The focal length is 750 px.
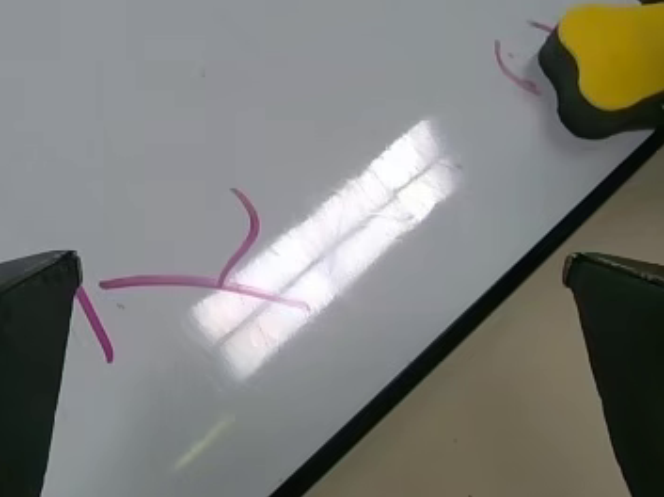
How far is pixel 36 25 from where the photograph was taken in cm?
21.5

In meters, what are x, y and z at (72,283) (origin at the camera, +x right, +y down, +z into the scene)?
(-0.037, 0.005, 0.103)

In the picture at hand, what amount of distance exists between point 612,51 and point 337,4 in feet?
0.278

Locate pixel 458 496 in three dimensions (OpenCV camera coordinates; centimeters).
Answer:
(3.0, 6.0, 18.7)

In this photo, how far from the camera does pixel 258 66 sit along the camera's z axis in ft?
0.732

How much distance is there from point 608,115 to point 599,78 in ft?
0.038

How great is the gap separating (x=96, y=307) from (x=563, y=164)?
5.65 inches

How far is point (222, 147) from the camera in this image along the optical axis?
20.9 cm

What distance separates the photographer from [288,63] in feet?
0.741

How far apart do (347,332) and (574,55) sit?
0.110 metres

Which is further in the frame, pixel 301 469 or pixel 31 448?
pixel 301 469

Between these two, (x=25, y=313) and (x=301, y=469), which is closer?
(x=25, y=313)

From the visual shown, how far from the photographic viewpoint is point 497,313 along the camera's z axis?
211mm

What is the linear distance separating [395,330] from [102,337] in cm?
7.4

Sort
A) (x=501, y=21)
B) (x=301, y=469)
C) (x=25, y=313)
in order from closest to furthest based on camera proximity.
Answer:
(x=25, y=313)
(x=301, y=469)
(x=501, y=21)

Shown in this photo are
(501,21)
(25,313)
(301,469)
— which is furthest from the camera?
(501,21)

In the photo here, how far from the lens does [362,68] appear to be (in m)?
0.230

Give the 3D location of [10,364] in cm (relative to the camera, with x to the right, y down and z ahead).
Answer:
(-3.3, 1.2, 7.3)

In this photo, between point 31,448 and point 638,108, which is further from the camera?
point 638,108

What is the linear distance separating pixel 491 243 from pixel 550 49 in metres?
0.071

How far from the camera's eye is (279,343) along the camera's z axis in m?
0.186

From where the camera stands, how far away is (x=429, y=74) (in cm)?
23.4

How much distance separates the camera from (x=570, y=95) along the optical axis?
0.752 ft
